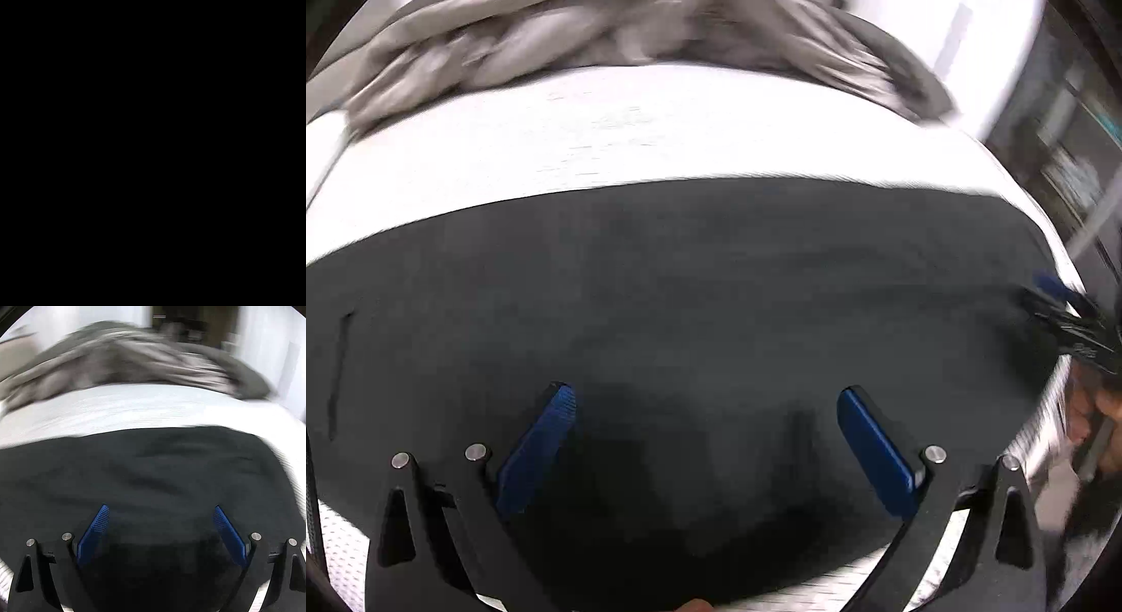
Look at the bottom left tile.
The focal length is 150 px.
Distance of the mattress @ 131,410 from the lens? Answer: 41.1 centimetres
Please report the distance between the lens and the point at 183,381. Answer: 57.8 centimetres
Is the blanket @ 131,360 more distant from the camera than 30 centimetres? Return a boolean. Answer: true
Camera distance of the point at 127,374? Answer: 60.7 centimetres
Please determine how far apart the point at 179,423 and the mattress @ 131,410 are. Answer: 15.4 centimetres
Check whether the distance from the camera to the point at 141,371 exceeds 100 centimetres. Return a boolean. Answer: false
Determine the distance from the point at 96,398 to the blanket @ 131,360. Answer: 23.3 centimetres
